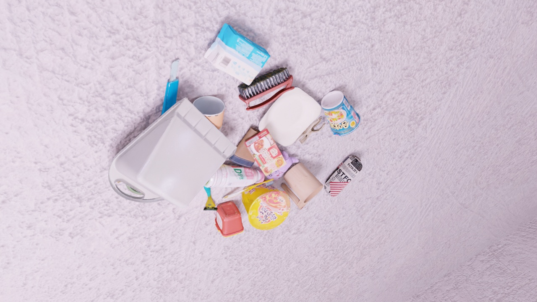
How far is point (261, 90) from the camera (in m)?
0.947
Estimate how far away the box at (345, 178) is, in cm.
136.2
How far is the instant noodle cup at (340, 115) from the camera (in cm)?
113.0
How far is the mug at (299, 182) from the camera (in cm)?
124.0
